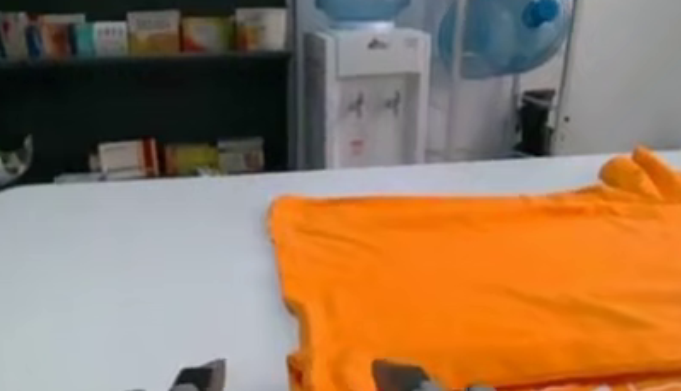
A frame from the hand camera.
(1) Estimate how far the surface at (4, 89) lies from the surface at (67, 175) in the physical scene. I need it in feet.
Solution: Best guess: 1 foot.
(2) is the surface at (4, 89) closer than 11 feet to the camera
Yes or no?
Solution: Yes
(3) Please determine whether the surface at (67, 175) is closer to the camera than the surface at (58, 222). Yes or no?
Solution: No
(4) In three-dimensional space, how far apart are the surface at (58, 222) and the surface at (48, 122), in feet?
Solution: Roughly 5 feet.
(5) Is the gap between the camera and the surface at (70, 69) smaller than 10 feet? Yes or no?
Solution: Yes
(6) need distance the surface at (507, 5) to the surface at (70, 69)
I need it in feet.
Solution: They're about 4 feet apart.
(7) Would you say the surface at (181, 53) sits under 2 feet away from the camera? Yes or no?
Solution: No
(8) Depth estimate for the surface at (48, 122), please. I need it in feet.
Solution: It's roughly 6 feet from the lens.
